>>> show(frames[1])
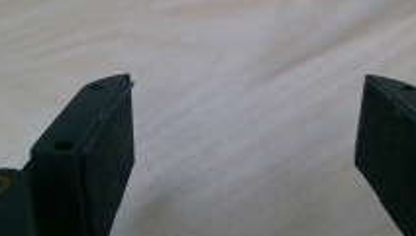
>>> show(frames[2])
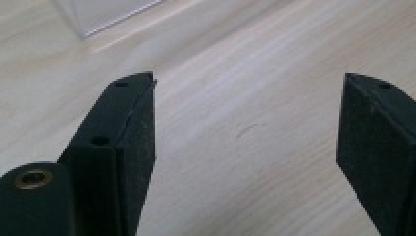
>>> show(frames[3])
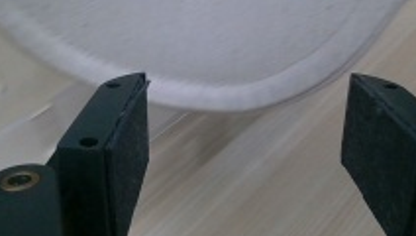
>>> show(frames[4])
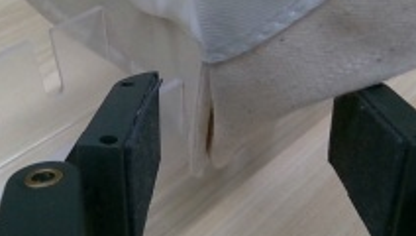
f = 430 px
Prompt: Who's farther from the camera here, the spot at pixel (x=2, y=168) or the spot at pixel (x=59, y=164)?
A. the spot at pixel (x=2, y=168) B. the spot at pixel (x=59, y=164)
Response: A.

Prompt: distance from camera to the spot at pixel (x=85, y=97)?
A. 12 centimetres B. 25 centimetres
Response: B.

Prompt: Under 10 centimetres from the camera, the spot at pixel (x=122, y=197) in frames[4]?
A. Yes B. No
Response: A.

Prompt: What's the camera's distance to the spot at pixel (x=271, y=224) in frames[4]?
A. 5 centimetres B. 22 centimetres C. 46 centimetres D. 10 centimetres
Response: B.

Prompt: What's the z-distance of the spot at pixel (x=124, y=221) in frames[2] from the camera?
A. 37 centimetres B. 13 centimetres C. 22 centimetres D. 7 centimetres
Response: D.

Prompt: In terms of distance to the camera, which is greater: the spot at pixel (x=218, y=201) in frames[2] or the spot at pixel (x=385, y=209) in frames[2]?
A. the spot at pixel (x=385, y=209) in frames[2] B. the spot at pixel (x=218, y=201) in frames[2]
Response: B.

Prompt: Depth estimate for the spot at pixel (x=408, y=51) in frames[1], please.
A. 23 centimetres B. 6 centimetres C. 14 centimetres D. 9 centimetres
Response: C.

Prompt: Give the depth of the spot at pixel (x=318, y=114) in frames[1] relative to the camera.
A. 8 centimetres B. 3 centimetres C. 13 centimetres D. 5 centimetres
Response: C.

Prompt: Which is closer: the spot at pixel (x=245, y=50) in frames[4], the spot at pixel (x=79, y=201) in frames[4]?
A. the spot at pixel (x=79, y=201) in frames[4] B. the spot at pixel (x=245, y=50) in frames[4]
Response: A.

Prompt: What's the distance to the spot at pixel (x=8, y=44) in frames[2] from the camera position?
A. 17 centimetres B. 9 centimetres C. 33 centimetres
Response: A.

